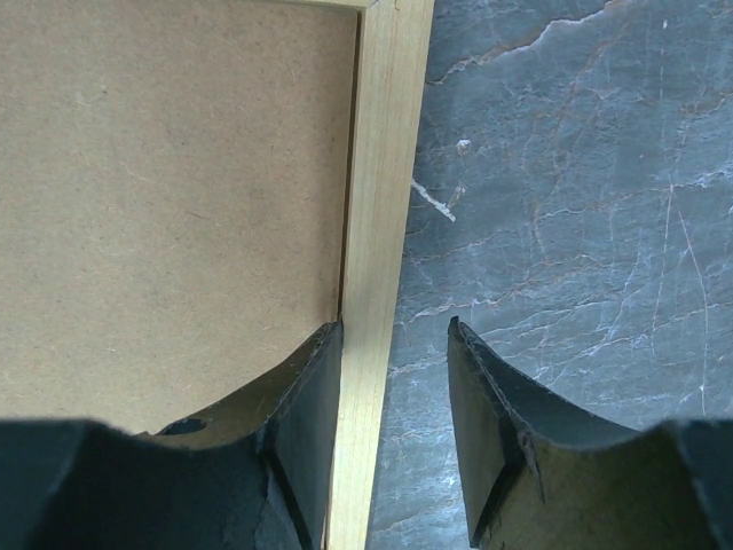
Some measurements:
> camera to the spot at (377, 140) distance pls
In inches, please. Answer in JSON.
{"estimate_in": 5}
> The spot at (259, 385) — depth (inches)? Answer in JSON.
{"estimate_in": 4}
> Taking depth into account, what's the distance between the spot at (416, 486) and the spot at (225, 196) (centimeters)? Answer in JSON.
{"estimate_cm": 15}
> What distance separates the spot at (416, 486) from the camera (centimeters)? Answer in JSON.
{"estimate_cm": 21}
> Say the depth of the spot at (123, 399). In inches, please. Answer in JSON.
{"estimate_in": 6}
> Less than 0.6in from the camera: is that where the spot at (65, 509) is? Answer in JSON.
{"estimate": false}
